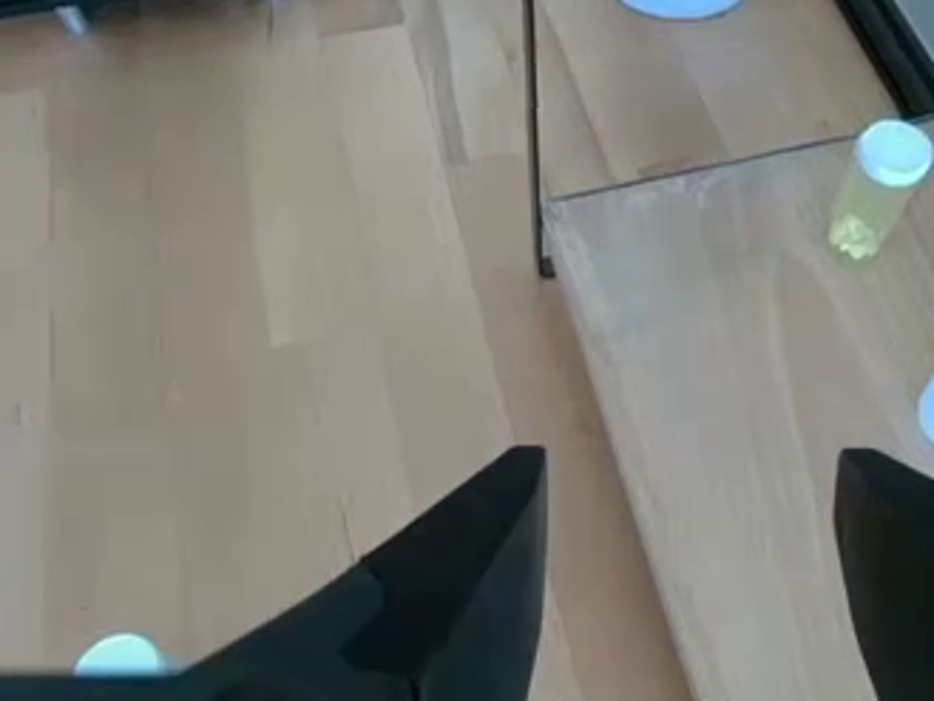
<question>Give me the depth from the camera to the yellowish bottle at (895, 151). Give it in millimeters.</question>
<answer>I'd say 337 mm.</answer>
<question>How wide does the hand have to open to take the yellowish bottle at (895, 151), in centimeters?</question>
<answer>Looks like 2.7 cm.</answer>
